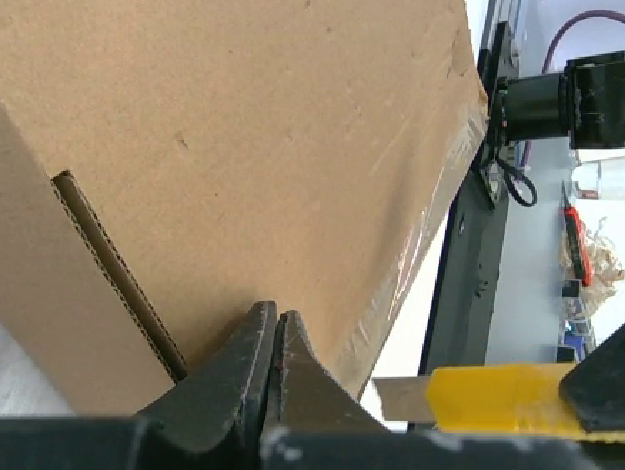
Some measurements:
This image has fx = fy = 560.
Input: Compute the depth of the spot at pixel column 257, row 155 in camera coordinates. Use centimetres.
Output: 16.1
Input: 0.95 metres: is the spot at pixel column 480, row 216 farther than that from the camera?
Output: nope
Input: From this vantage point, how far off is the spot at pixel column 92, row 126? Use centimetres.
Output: 11.6
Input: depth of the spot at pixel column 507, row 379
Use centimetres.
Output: 16.6
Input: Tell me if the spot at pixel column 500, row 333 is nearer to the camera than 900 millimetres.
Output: yep
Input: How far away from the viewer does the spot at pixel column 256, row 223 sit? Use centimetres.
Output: 15.9
